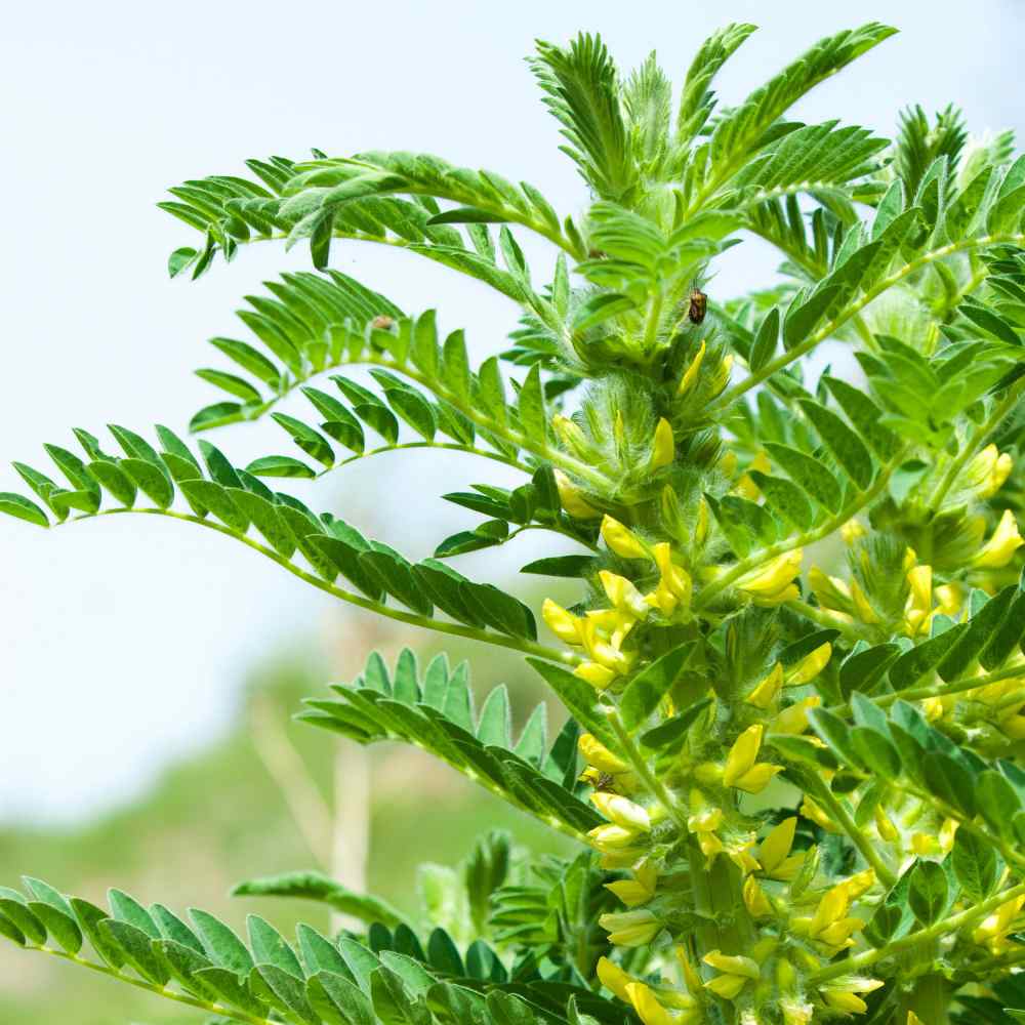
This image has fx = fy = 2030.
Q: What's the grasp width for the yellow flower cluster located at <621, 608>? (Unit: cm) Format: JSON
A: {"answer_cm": 5.0}
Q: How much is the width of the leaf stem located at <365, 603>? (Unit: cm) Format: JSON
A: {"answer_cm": 0.3}
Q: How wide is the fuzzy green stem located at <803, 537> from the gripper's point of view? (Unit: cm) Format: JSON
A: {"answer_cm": 0.4}
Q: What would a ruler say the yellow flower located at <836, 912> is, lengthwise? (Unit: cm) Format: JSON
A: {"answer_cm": 2.8}
